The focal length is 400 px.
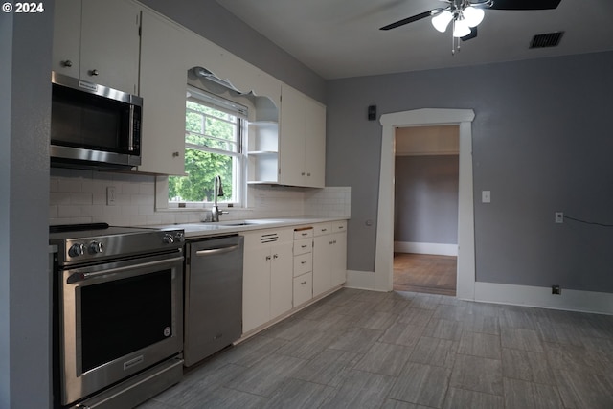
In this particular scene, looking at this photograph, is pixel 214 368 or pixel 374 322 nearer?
pixel 214 368

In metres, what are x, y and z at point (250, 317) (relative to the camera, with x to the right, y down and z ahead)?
(-0.43, 0.87, 3.06)

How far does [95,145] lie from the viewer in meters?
2.02

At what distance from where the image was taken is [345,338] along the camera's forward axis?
3180 mm

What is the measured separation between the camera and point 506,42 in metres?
3.87

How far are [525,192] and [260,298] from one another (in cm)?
310

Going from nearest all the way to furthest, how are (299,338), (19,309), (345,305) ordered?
(19,309)
(299,338)
(345,305)

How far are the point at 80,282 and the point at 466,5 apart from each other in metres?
2.75

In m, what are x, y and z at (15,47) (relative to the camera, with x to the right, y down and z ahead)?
(-1.03, -0.56, 1.42)

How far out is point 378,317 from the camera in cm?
378

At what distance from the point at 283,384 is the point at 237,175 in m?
2.16

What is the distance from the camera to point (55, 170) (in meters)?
2.17

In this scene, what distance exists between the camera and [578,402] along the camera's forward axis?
220cm

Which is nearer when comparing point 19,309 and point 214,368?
point 19,309

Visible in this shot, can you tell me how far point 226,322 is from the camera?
274cm

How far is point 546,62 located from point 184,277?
4247 millimetres

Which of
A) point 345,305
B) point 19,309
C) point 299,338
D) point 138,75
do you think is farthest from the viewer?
point 345,305

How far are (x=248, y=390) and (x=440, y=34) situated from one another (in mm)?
3401

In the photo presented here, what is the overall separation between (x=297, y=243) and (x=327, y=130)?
1996mm

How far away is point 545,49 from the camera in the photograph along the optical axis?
4.02 meters

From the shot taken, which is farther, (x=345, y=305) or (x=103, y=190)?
(x=345, y=305)

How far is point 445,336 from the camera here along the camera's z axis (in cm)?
329

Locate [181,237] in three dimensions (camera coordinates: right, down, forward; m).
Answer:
(-0.72, 0.19, 2.30)
